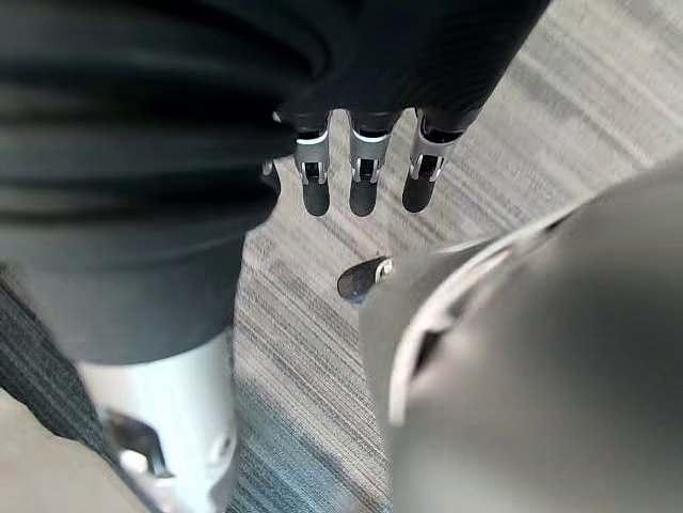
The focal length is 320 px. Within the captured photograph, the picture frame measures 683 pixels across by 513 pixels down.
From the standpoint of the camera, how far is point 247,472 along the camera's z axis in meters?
0.56

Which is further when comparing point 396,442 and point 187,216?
point 396,442

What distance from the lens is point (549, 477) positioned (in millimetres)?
64

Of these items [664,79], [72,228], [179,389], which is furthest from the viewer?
[664,79]

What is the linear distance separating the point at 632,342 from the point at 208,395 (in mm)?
96

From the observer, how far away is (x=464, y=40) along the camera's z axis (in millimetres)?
69

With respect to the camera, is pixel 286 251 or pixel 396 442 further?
pixel 286 251

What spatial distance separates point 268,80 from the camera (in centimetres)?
5.5

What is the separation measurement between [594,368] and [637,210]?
0.160 feet

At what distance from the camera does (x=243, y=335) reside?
0.57 m

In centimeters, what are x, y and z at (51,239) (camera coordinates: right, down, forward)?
(-4.2, -0.4, 4.8)

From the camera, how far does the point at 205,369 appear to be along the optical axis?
74mm

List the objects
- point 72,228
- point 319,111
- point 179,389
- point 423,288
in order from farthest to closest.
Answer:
point 423,288, point 319,111, point 179,389, point 72,228

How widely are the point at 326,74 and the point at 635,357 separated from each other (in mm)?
89

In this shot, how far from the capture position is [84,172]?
4.7 cm

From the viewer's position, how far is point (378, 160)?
163 millimetres

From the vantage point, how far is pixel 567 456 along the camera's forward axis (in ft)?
0.21

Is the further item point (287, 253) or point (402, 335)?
point (287, 253)

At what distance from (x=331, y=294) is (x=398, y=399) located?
0.47 m

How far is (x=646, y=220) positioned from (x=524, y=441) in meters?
0.07

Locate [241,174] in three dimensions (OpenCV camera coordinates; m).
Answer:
(-0.018, -0.018, 0.063)

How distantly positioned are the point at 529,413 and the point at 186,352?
78mm

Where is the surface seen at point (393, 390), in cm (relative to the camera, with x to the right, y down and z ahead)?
(1.9, 3.9, 10.3)
